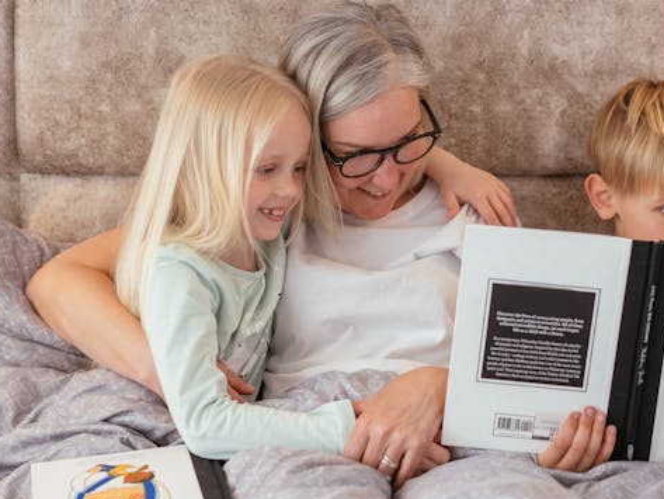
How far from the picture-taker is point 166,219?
1.56 meters

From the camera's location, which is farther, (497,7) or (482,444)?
(497,7)

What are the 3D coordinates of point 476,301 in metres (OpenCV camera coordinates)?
(0.19, 0.07, 1.38)

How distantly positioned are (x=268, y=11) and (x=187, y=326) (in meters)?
0.71

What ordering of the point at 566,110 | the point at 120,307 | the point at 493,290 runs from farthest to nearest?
1. the point at 566,110
2. the point at 120,307
3. the point at 493,290

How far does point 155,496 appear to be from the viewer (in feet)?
4.41

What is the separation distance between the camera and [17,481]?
145cm

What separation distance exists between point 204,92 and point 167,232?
0.71ft

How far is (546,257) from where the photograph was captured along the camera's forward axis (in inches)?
53.6

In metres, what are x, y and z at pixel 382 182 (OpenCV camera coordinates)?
(0.08, -0.10, 1.63)

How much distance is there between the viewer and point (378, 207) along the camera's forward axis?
5.65ft

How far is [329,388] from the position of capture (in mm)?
1547

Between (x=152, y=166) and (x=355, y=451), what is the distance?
0.53 m

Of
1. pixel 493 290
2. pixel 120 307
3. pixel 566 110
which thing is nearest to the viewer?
pixel 493 290

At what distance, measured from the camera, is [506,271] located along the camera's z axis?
1.37m

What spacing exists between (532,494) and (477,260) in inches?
12.7

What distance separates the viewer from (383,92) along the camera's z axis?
1608mm

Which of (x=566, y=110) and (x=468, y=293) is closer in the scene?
(x=468, y=293)

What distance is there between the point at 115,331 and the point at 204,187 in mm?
260

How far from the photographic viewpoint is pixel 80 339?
1.65 metres

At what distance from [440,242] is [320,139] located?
0.25 m

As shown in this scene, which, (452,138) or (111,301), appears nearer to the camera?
(111,301)

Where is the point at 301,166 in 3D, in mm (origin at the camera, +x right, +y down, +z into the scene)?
(-47, -127, 1608)
